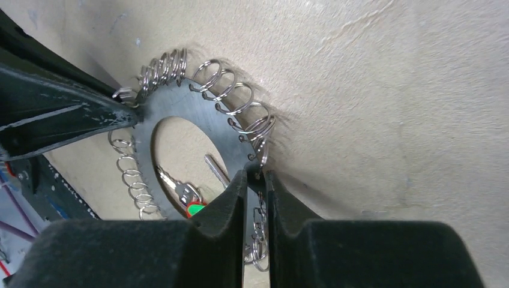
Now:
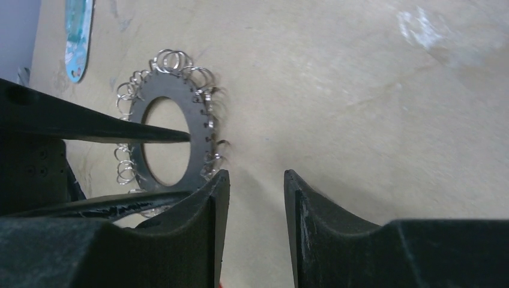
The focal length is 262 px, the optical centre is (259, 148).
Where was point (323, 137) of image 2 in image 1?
[314, 71]
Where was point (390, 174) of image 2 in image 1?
[399, 112]
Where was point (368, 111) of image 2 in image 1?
[374, 32]
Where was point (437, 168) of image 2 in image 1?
[459, 101]
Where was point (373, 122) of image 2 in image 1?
[379, 47]
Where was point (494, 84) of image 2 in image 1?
out of view
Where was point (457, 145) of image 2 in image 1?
[489, 70]
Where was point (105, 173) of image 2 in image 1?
hidden
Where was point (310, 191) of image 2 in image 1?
on the gripper
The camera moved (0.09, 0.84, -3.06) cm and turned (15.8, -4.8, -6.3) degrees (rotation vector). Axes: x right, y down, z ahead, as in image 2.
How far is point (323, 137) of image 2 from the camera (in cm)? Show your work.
In image 1: (314, 71)
Lens distortion: small
With the camera's turn undone = (314, 71) rotated by (-15.8, 4.8, 6.3) degrees = (339, 152)
Shift in x = 339 − 323 = 16 px
Pixels from centre = 339 − 259 = 80 px
Depth = (focal length × move right − pixels from centre × move ahead) / shift = (262 × 0.09 − 80 × (-3.06)) / 16 = (23.58 − (-244.8)) / 16 = 268.38 / 16 = 16.8 cm
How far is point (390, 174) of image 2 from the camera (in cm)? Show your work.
In image 1: (399, 112)
Lens distortion: small
With the camera's turn undone = (399, 112) rotated by (-15.8, 4.8, 6.3) degrees = (429, 203)
Shift in x = 429 − 390 = 39 px
Pixels from centre = 429 − 259 = 170 px
Depth = (focal length × move right − pixels from centre × move ahead) / shift = (262 × 0.09 − 170 × (-3.06)) / 39 = (23.58 − (-520.2)) / 39 = 543.78 / 39 = 13.9 cm
